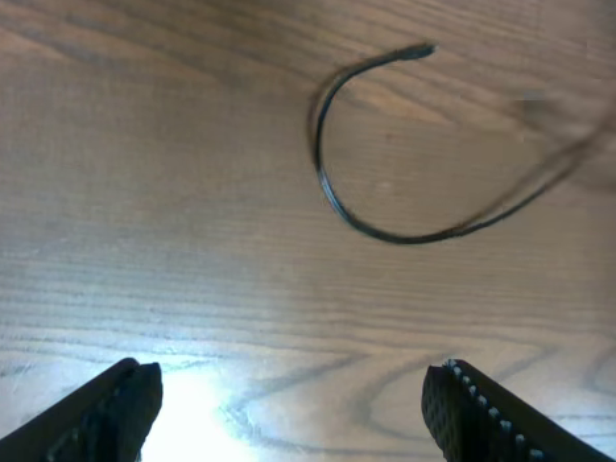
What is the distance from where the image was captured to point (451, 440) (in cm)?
9.2

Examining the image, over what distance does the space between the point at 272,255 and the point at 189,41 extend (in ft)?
0.483

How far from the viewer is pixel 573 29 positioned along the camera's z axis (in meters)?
0.374

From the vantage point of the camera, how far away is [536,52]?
36.2 centimetres

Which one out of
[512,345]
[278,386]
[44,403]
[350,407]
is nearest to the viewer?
[44,403]

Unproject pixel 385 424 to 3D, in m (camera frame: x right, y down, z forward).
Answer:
(0.060, 0.149, 0.331)

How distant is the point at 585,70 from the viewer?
38.1 cm

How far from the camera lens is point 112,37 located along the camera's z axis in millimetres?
252

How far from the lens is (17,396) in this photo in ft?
0.801

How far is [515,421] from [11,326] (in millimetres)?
270

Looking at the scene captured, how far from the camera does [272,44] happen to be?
0.938 feet

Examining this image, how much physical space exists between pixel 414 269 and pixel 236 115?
175 mm

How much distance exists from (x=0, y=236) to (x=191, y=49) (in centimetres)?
15.9

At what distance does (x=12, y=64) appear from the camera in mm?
235

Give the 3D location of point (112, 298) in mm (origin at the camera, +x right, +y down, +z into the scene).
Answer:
(-121, 42, 260)

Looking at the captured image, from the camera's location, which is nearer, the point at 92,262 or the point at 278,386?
the point at 92,262

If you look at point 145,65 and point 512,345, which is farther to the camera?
point 512,345

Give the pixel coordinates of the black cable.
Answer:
(399, 238)
